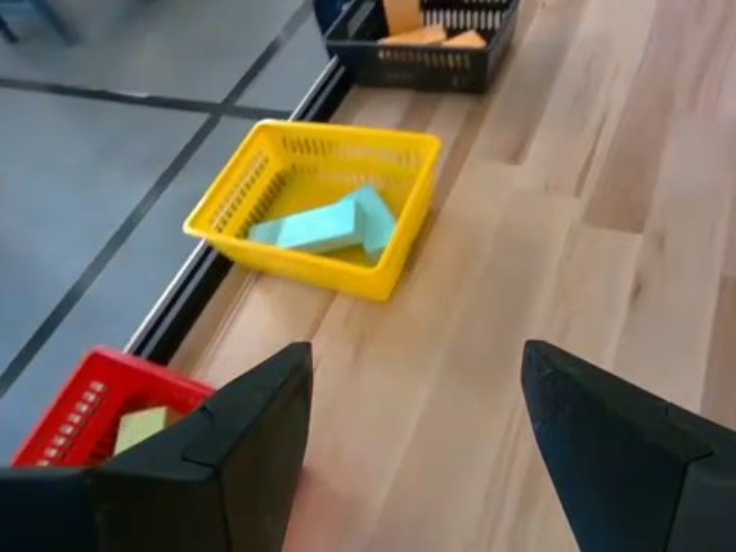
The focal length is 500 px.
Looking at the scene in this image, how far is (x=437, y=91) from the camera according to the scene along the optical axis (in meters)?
0.438

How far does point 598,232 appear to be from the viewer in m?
0.320

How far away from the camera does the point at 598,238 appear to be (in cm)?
31.7

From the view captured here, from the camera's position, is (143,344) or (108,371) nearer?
(108,371)

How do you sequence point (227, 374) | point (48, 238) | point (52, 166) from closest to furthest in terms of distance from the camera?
point (227, 374) → point (48, 238) → point (52, 166)

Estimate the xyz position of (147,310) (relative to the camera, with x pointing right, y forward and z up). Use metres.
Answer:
(-0.698, 1.587, -0.110)

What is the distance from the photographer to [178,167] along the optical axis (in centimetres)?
197.0

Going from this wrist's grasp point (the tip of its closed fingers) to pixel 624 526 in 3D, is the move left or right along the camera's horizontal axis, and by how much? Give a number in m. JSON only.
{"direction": "right", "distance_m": 0.024}

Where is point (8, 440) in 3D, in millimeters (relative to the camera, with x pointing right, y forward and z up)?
(-1058, 1466, -486)

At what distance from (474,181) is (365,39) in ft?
0.670

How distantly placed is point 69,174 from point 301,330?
227.2 cm

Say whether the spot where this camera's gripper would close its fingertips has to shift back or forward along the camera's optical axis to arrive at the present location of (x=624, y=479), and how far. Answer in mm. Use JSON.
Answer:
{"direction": "back", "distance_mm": 40}

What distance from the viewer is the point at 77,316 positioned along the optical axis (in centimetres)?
167.2

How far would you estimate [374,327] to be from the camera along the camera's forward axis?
326 mm

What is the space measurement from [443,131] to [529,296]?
6.73 inches

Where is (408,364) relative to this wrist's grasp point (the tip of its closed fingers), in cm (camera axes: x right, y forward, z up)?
(1.3, 19.6, -3.4)

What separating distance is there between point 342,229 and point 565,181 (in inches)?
6.34

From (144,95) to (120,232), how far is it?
0.863m

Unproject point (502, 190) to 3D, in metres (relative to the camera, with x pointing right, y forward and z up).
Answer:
(0.098, 0.360, 0.062)

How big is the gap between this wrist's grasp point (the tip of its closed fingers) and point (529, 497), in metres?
0.180

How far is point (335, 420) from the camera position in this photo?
298mm

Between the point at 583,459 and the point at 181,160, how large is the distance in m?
2.122

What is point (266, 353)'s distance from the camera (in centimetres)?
33.8

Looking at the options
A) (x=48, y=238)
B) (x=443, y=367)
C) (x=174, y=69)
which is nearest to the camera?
(x=443, y=367)

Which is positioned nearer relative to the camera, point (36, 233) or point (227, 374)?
point (227, 374)

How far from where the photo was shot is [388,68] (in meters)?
0.434

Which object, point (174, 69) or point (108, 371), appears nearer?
point (108, 371)
